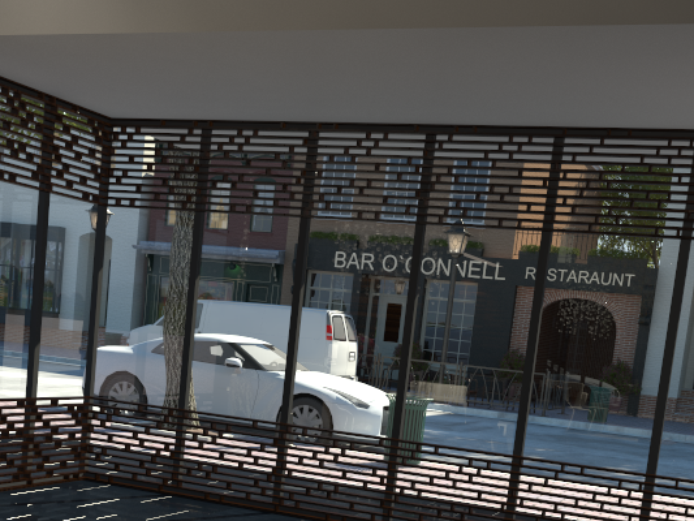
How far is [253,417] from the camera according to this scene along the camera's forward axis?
8.28m

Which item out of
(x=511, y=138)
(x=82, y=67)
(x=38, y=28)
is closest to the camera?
(x=38, y=28)

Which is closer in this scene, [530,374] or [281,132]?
[530,374]

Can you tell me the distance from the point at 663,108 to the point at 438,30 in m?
1.84

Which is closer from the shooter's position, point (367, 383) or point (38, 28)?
point (38, 28)

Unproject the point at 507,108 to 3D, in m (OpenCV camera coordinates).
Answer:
(0.96, -0.88, 7.20)

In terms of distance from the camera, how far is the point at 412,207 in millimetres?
7946

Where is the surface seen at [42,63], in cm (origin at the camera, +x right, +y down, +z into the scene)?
(-186, -118, 713)

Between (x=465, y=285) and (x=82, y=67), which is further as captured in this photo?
(x=465, y=285)

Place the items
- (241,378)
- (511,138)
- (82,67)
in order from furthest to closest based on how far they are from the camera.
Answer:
(241,378) → (511,138) → (82,67)

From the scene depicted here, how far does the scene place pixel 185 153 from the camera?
28.5ft

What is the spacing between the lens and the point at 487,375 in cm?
767

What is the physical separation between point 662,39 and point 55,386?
5.10m

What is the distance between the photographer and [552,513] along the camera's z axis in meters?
7.41

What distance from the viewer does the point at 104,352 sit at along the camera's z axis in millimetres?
8807

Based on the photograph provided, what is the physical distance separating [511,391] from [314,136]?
2.28 metres

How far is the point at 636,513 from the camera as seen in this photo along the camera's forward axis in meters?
7.22

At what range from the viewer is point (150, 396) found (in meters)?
8.63

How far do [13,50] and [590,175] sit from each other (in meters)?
3.64

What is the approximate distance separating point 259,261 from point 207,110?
3.63 ft

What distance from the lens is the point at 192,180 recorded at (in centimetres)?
856

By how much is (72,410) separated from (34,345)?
675 millimetres

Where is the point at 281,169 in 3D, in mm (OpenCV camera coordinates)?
(-472, -625, 8322)
